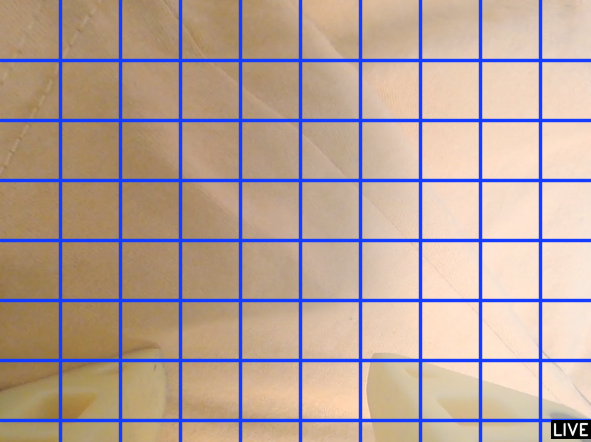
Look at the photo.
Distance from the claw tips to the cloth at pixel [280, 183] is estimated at 2 in.
